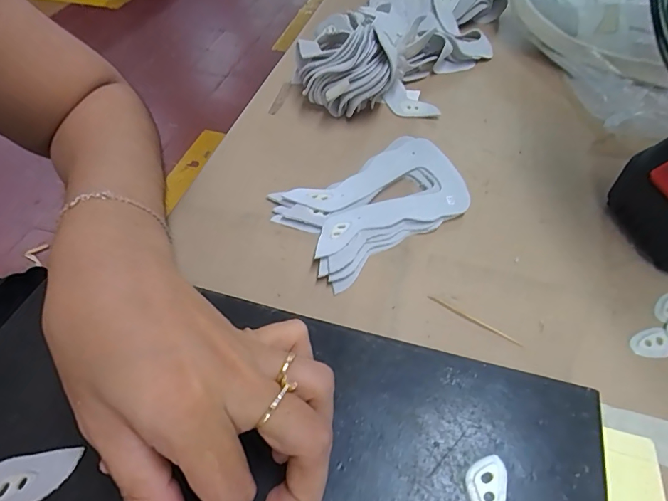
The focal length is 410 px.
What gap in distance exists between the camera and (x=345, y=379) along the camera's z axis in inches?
8.10

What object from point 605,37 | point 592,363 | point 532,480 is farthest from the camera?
point 605,37

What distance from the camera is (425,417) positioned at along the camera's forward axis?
7.63 inches

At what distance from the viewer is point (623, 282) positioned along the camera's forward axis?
0.27m

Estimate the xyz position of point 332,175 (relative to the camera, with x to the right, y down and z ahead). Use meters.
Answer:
(-0.001, -0.062, 0.340)

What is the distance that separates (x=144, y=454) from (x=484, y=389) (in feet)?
0.50

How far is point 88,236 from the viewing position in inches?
7.03

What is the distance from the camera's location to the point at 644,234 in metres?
0.28

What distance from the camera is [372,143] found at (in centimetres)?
36.4

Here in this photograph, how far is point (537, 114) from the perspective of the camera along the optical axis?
39.2cm

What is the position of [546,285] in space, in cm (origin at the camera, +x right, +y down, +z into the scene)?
(13.9, 2.3, 27.0)

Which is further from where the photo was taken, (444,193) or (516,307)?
(444,193)

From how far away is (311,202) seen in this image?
296 mm

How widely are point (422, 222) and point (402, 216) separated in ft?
0.05

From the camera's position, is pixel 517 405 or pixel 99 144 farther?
pixel 99 144

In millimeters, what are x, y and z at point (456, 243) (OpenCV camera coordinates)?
(87, -5, 292)

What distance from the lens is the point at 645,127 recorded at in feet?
1.10

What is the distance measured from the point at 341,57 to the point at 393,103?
0.08 metres

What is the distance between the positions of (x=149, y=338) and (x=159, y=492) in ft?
0.19

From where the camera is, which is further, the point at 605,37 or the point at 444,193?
the point at 605,37

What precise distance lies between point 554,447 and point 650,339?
0.359 feet

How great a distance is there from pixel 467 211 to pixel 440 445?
175 millimetres

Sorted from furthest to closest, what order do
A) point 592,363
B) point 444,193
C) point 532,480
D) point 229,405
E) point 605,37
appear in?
point 605,37 > point 444,193 > point 592,363 > point 532,480 > point 229,405
